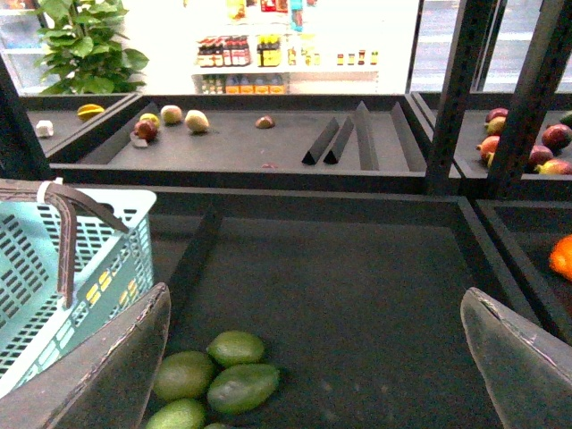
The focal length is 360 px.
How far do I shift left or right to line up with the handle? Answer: 256mm to the left, approximately.
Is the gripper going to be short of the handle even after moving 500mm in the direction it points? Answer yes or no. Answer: No
